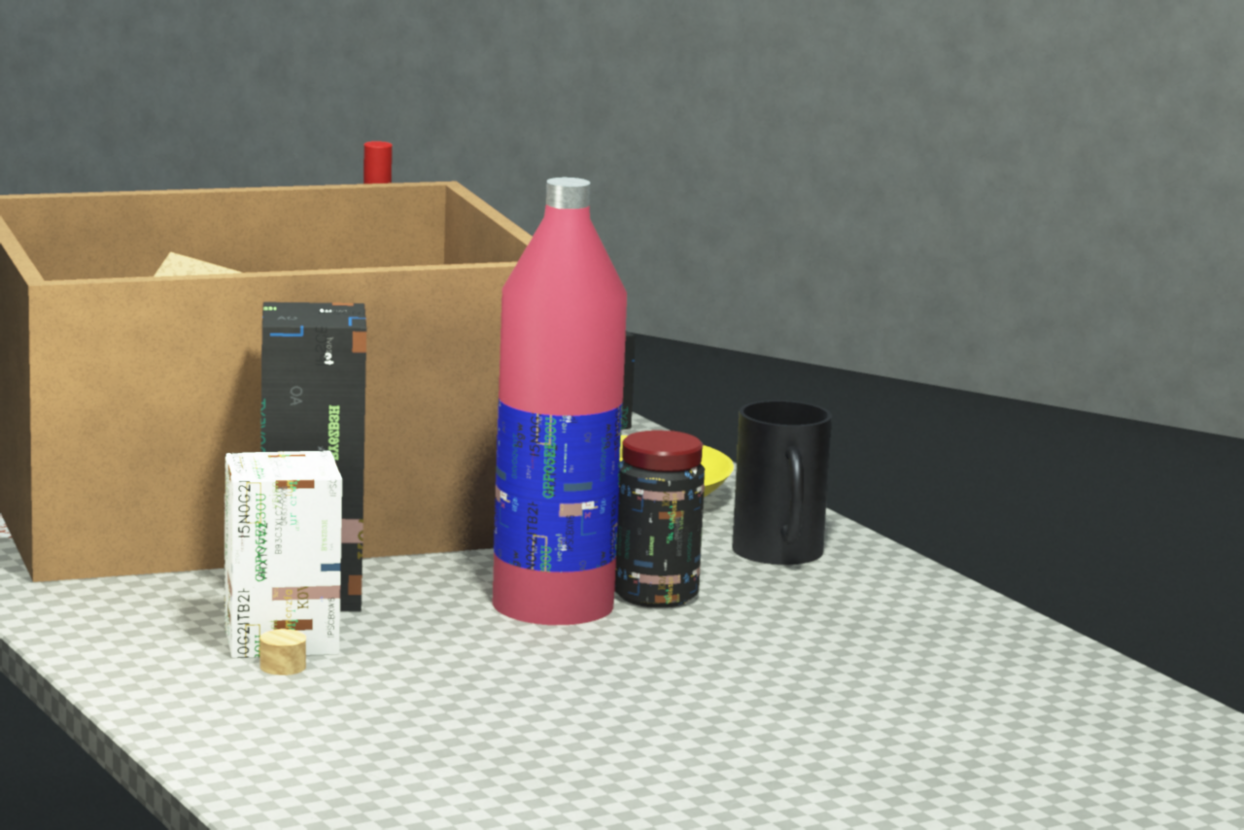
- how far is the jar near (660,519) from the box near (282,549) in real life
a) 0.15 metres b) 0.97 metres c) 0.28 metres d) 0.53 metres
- c)
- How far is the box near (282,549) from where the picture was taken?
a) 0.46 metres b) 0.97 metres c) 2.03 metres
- c)
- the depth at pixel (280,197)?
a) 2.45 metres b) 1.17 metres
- a)
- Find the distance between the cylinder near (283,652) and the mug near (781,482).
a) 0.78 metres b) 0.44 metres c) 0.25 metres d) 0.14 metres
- b)
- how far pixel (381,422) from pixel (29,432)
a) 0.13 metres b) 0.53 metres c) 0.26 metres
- c)
